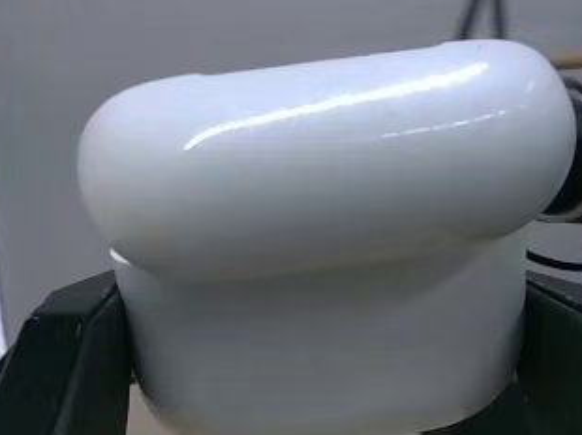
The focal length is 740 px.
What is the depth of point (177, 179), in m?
0.07
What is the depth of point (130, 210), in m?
0.07
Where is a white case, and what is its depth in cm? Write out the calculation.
Location: (325, 257)
Endpoints: (117, 278), (526, 227)
Apparent size = sqrt((526 - 117)**2 + (278 - 227)**2) = 412 px
Physical size ~ 4.8 cm
Depth = focal length * physical size / apparent size = 740 * 4.8 / 412 = 8.6 cm
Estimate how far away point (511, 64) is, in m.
0.08
